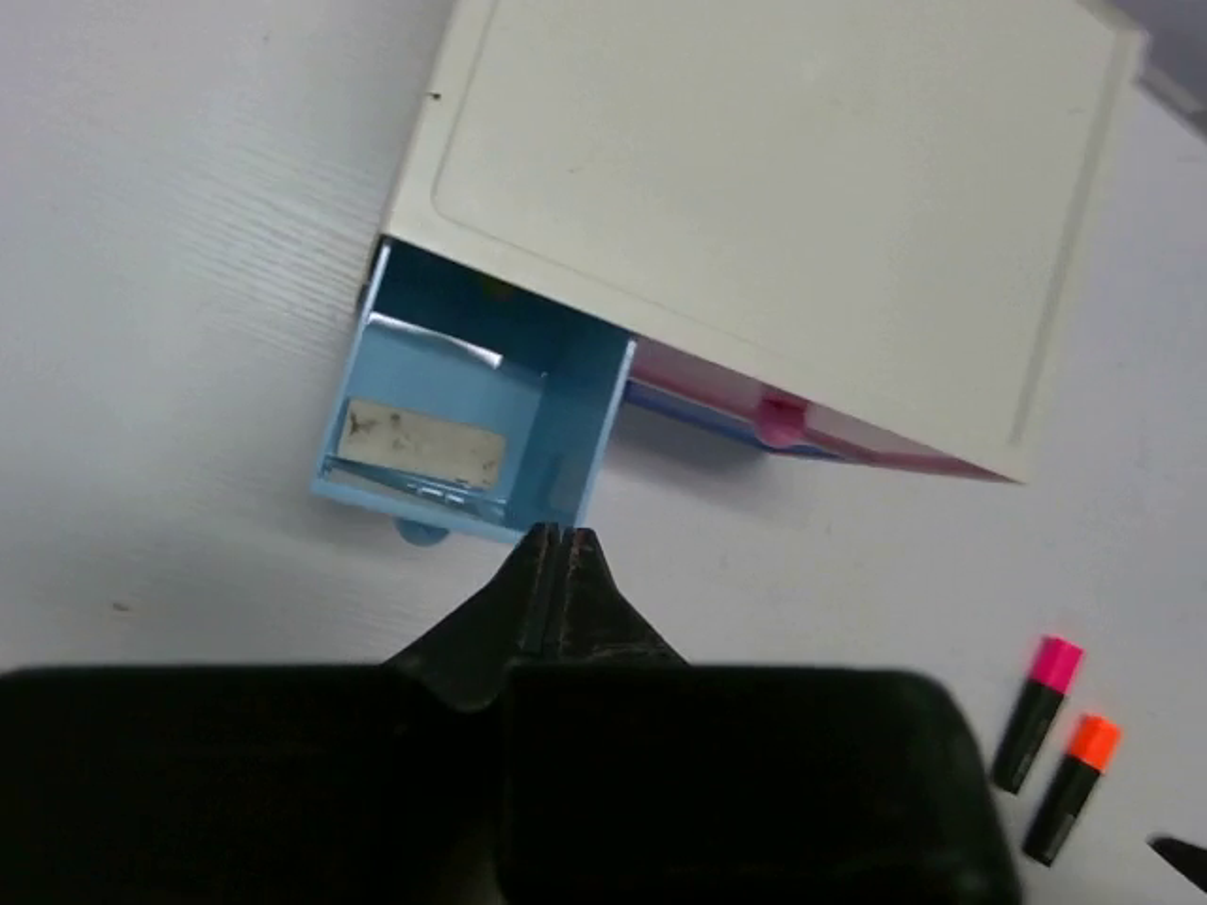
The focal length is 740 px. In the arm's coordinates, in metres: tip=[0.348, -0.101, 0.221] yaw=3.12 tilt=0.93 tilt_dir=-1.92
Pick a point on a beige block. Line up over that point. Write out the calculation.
Beige block: pixel (429, 445)
Where the gripper would land: (482, 515)
Offset right in the picture: about -0.006 m
Offset up in the picture: about 0.019 m
Picture right, in the arm's axes = (cos(yaw), sin(yaw)) = (cos(3.12), sin(3.12)) = (-1.000, 0.022)
Picture up, in the arm's axes = (-sin(yaw), cos(yaw)) = (-0.022, -1.000)
Move = offset right * picture right + offset up * picture up = -0.006 * (-1.000, 0.022) + 0.019 * (-0.022, -1.000) = (0.006, -0.019) m
New position = tip + move = (0.348, -0.101) + (0.006, -0.019) = (0.354, -0.120) m
Distance to move = sqrt(0.006^2 + (-0.019)^2) = 0.01992 m
Lined up to begin with (within 0.02 m)? 0.01992 < 0.02, so yes
